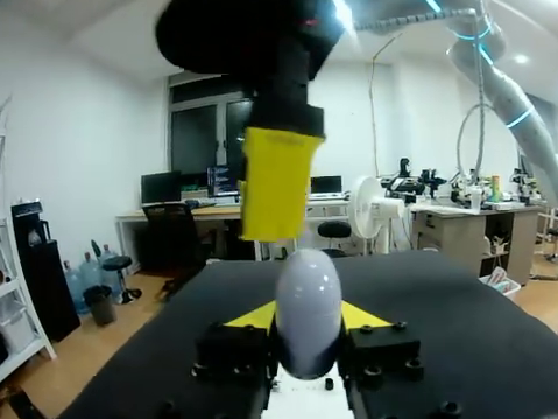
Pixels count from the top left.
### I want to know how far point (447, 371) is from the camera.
19.1 cm

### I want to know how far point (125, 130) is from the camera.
242.7 cm

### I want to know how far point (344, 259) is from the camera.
66.2 cm

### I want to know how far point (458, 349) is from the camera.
22.0 cm

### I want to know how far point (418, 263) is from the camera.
55.0 cm

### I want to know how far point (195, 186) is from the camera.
312.4 cm

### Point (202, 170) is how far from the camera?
311.6 cm

